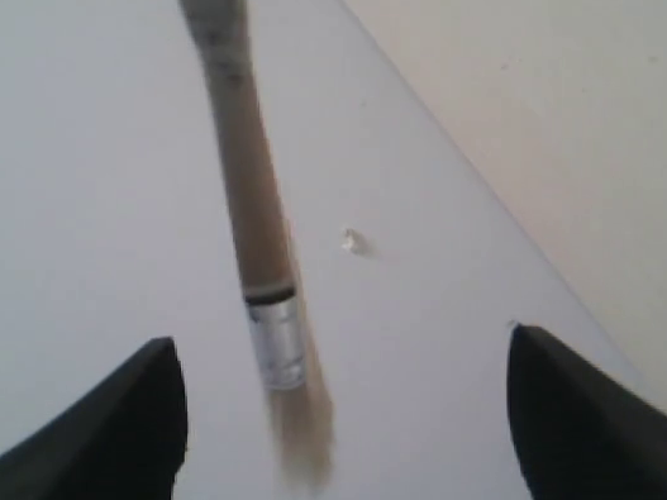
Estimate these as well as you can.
### Tell me the distance between the camera and the spot at pixel (332, 480).
About 18.0 inches.

### Find the depth of the spot at pixel (224, 231).
About 18.5 inches.

### What is the distance between the spot at pixel (353, 401) and the spot at pixel (332, 480), measured point to point?
About 2.2 inches.

### is the spot at pixel (206, 310) further away than 23 inches from cam
No.

### What's the z-distance of the spot at pixel (395, 14) from the camera?
About 18.8 inches.

